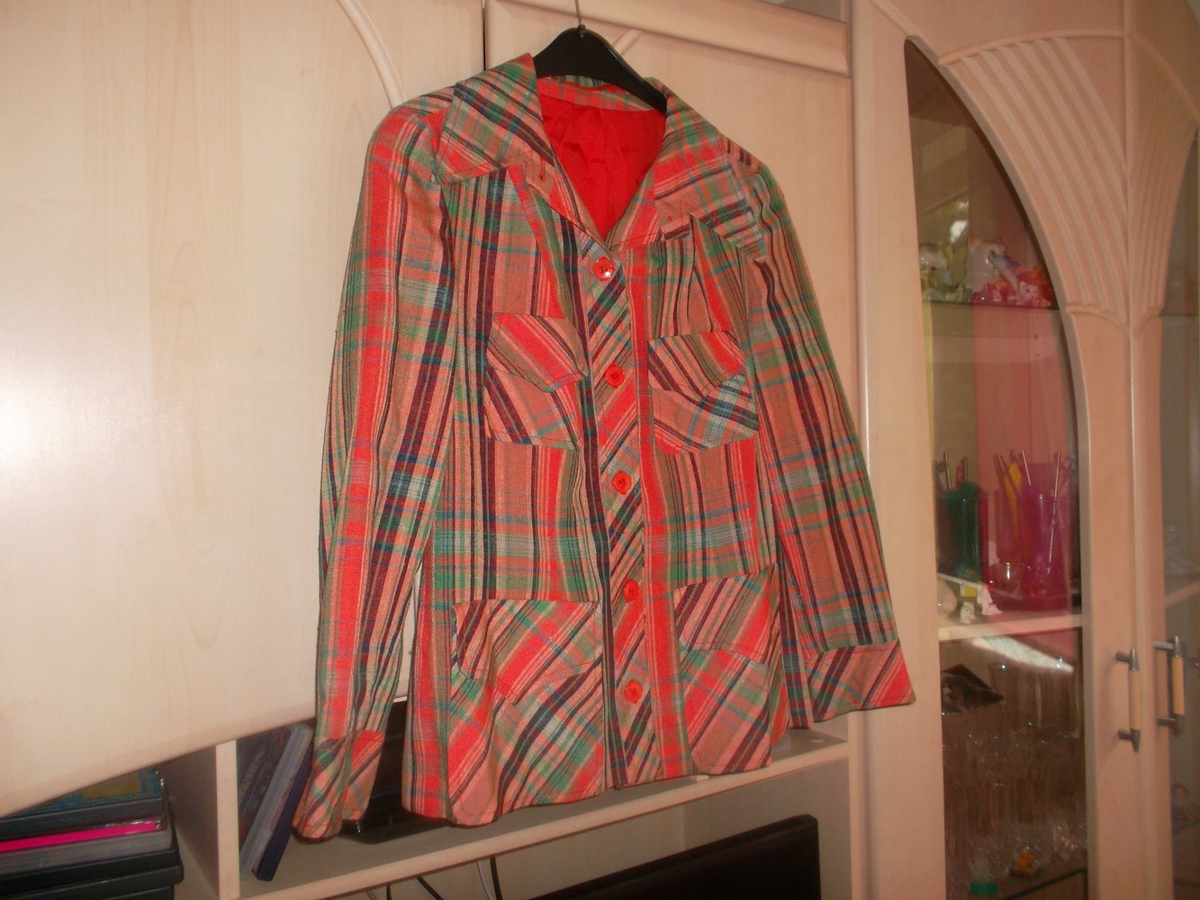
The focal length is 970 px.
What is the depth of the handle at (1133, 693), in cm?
119.0
